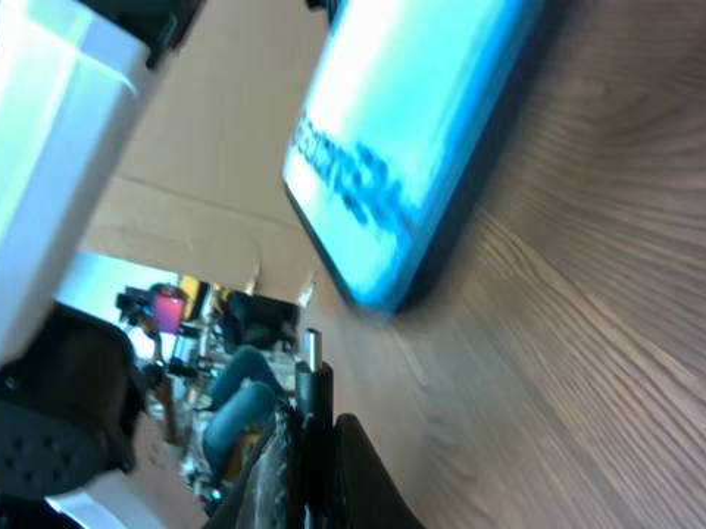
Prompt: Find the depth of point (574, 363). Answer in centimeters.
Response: 30.2 cm.

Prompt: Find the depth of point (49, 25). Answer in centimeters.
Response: 17.6 cm.

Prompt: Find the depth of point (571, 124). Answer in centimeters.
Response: 35.6 cm.

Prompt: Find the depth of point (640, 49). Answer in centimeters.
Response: 31.2 cm.

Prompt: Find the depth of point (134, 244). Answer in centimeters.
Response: 81.4 cm.

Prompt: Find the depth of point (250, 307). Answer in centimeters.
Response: 350.0 cm.

